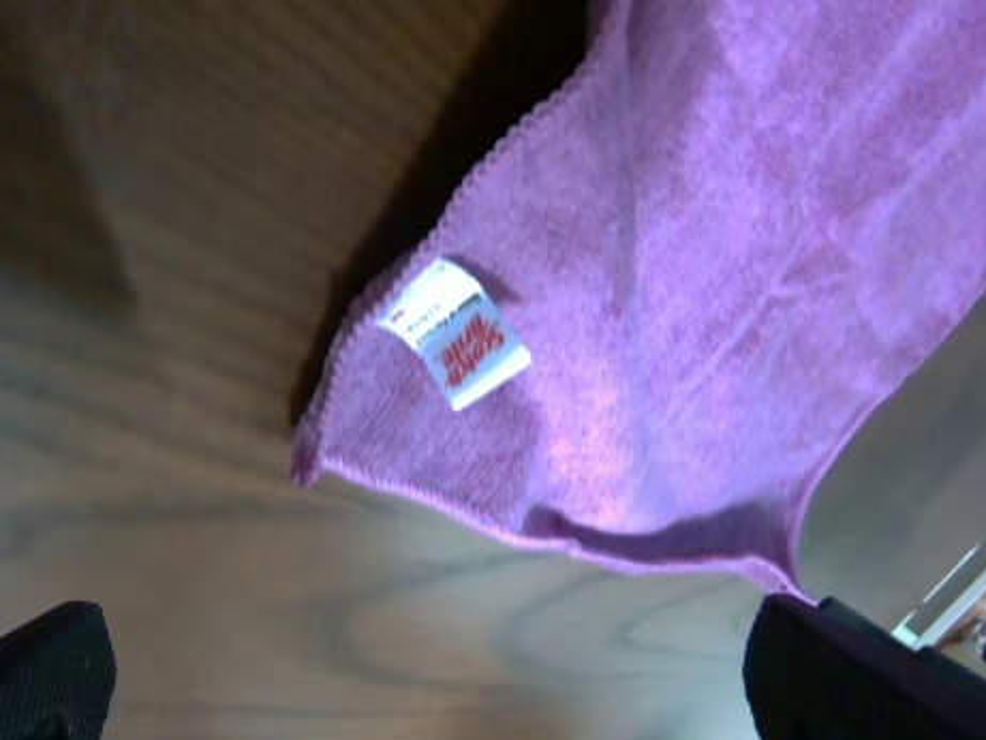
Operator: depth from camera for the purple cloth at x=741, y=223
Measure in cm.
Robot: 19.1 centimetres
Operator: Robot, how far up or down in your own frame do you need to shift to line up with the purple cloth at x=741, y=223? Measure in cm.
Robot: up: 2.9 centimetres
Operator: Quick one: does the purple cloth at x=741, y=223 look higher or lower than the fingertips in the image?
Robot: higher
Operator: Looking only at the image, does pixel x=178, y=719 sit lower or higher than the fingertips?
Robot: lower
